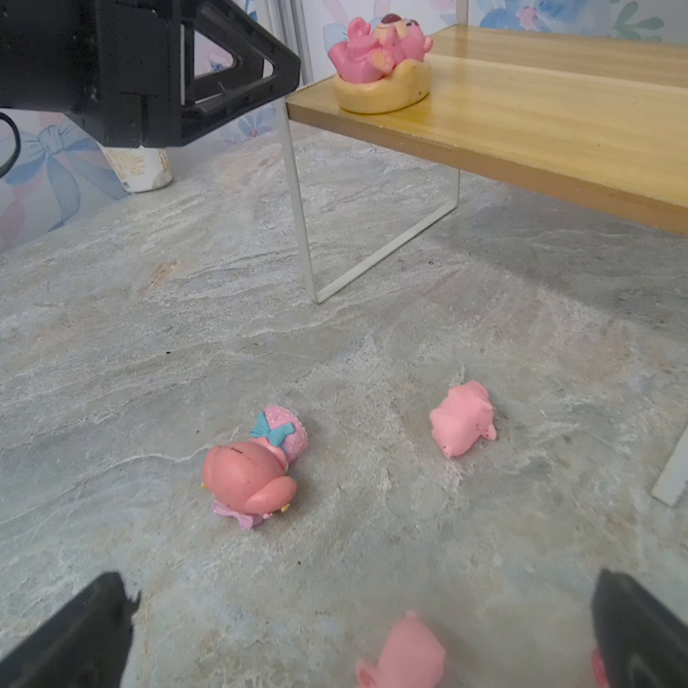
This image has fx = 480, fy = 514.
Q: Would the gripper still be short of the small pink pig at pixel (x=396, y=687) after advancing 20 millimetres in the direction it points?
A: Yep
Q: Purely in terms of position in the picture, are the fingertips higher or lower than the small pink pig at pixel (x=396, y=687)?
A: The fingertips are higher in the picture.
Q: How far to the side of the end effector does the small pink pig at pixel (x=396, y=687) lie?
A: Taken left-right from the claw, the small pink pig at pixel (x=396, y=687) is located 10 millimetres right.
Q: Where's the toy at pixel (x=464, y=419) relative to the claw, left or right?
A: To line up with the toy at pixel (x=464, y=419), the gripper must shift right.
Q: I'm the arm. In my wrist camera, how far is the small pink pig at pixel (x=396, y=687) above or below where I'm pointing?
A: In the eye-in-hand camera, the up/down gap between the gripper's aim and the small pink pig at pixel (x=396, y=687) is 120 millimetres down.
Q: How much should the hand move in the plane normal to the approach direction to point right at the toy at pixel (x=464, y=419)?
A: Aligning the claw with the toy at pixel (x=464, y=419) in the gripper frame takes 54 millimetres right and 87 millimetres down.
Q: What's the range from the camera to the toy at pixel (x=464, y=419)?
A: Looking through the camera, the toy at pixel (x=464, y=419) is about 287 millimetres away.
